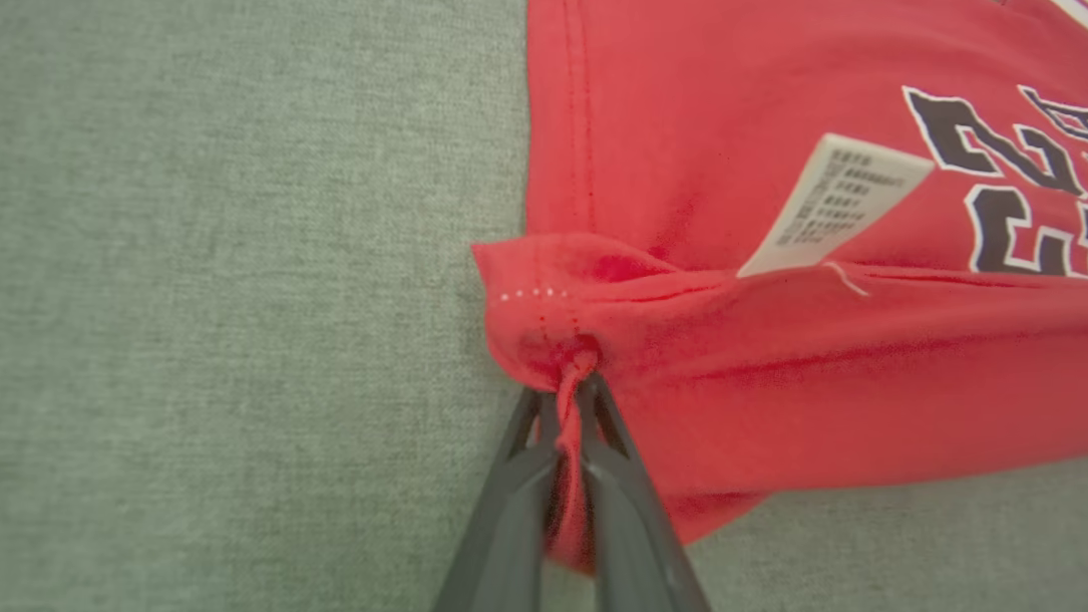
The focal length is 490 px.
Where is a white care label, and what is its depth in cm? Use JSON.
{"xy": [832, 204], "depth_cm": 9.5}
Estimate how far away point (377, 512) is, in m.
0.095
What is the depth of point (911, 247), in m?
0.143
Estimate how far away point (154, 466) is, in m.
0.088
